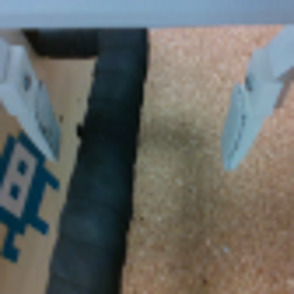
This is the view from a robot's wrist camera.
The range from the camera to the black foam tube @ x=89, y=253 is fourteen centimetres.
